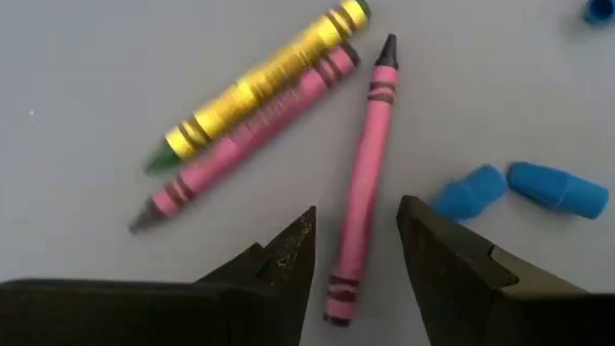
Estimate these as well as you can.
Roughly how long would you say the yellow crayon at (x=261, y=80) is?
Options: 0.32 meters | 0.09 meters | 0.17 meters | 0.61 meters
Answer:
0.09 meters
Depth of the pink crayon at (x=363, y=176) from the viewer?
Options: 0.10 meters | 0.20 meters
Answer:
0.10 meters
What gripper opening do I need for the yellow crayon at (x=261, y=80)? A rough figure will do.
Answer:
0.01 meters.
